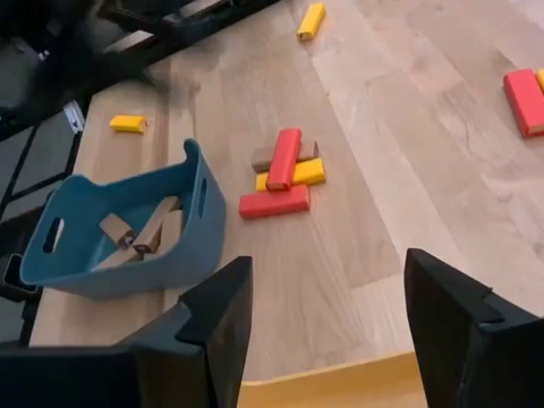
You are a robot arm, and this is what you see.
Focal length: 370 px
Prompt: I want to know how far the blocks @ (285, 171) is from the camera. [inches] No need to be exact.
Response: 15 inches

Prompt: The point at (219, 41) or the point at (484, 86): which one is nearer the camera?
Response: The point at (484, 86)

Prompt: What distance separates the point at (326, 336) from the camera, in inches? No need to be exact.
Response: 12 inches

